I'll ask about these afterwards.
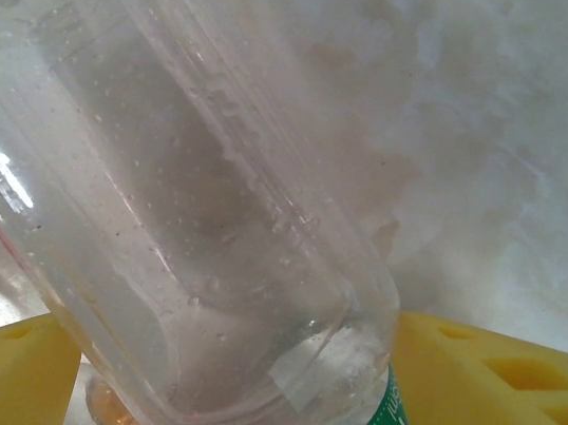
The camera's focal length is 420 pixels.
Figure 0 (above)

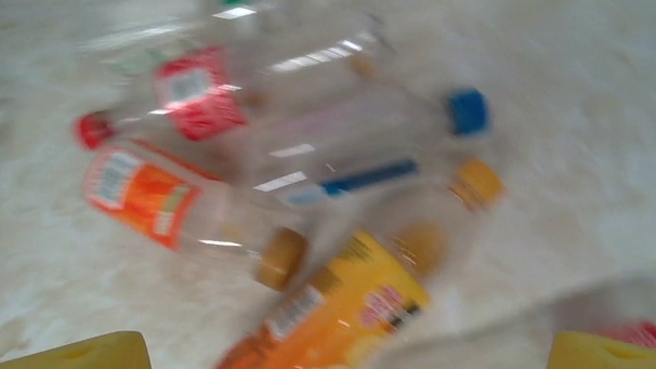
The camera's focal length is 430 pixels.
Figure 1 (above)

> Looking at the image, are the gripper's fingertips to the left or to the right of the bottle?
right
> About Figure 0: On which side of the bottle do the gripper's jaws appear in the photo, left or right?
right
